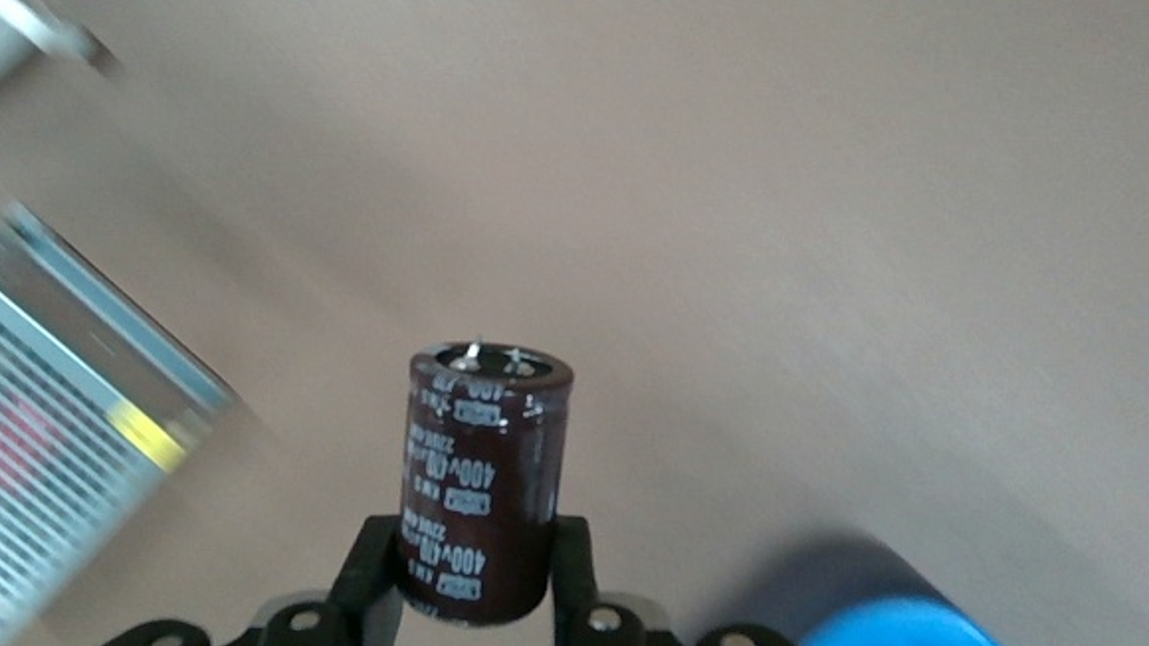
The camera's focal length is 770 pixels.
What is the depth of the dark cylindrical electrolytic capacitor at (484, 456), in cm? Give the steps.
True size ~ 5.1 cm
Endpoints: (473, 623), (493, 345)
Size in the image = sqrt((493 - 473)**2 + (623 - 345)**2) = 279 px
Depth = focal length * true size / size in the image = 770 * 5.1 / 279 = 14.1 cm
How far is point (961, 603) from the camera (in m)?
0.292
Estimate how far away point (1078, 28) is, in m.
0.247
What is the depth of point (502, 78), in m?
0.255
